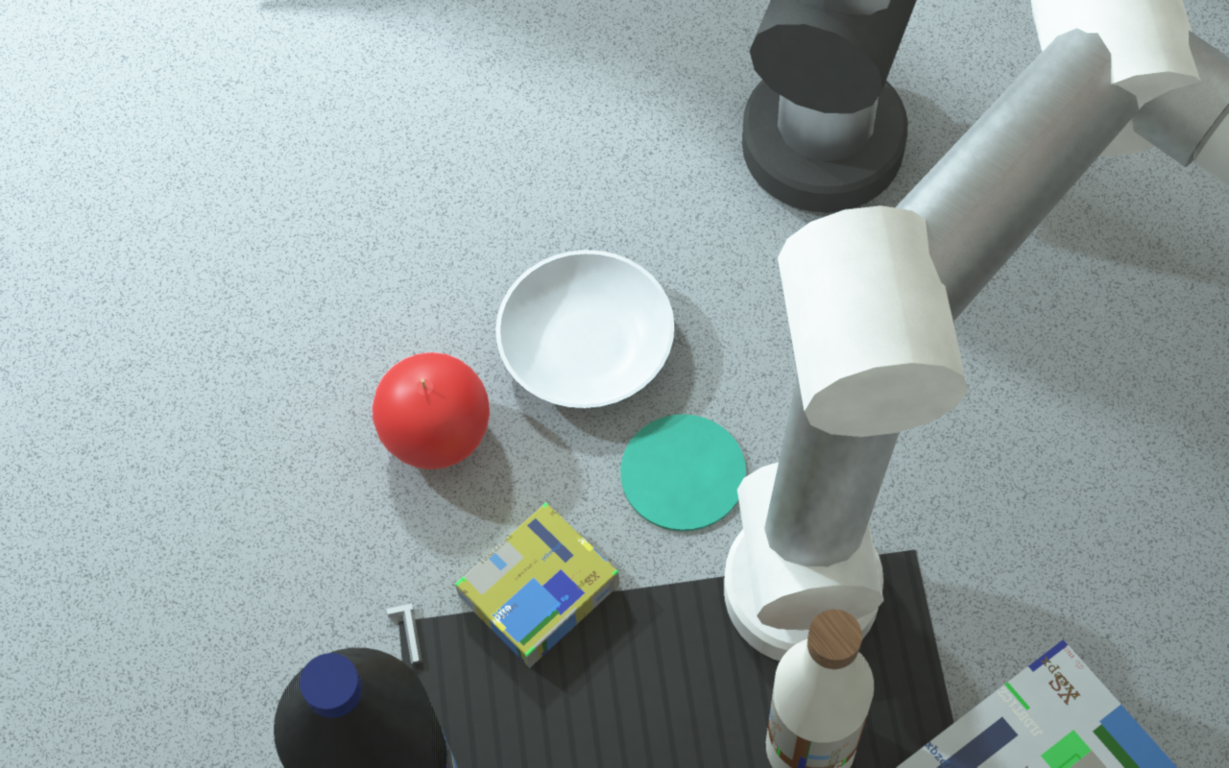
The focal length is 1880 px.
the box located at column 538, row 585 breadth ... 0.09 metres.
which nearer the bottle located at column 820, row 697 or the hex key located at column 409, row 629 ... The bottle.
